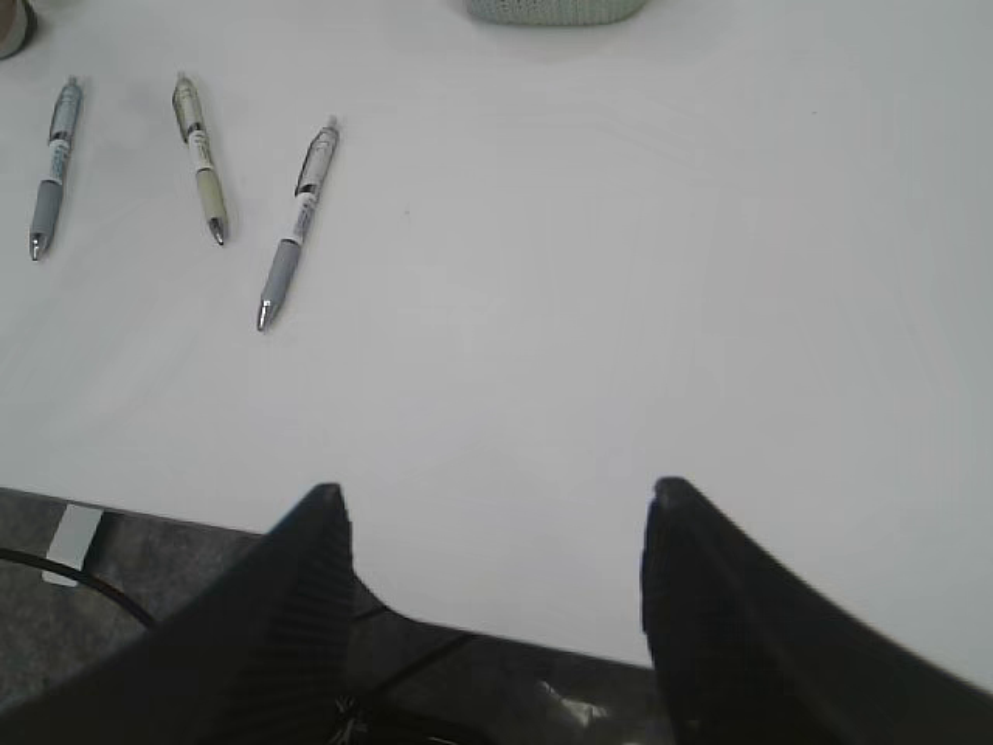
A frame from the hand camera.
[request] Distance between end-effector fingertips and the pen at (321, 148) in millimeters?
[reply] 385
